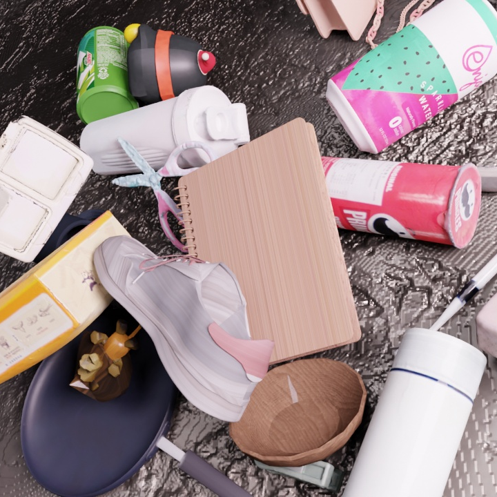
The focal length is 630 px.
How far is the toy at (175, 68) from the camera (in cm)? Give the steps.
Edge pixels: (126, 62), (215, 62)
Real span across the line of sight ≈ 11.7 cm
Apparent span = 215 - 126 = 89 px
Distance = focal length · real span / apparent span = 630 · 11.7 / 89 = 82.8 cm
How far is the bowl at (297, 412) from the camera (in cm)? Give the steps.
Edge pixels: (230, 423), (361, 422)
Real span across the line of sight ≈ 10.8 cm
Apparent span = √((361 - 230)² + (423 - 422)²) = 131 px
Distance = focal length · real span / apparent span = 630 · 10.8 / 131 = 51.9 cm
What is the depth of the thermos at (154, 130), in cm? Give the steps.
Edge pixels: (93, 162), (246, 110)
Real span across the line of sight ≈ 19.7 cm
Apparent span = √((246 - 93)² + (162 - 110)²) = 162 px
Distance = focal length · real span / apparent span = 630 · 19.7 / 162 = 76.6 cm
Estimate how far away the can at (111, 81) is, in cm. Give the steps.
Edge pixels: (95, 27), (109, 116)
Real span across the line of sight ≈ 12.8 cm
Apparent span = √((109 - 95)² + (116 - 27)²) = 90 px
Distance = focal length · real span / apparent span = 630 · 12.8 / 90 = 89.6 cm
